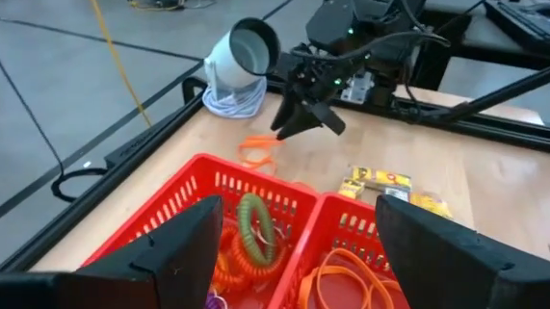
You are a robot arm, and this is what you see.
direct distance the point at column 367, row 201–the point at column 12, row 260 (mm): 481
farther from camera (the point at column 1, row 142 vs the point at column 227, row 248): point at column 1, row 142
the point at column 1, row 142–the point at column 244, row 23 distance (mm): 2091
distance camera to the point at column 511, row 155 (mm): 598
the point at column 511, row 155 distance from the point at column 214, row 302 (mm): 638
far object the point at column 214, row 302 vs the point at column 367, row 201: point at column 367, row 201
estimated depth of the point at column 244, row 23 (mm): 577
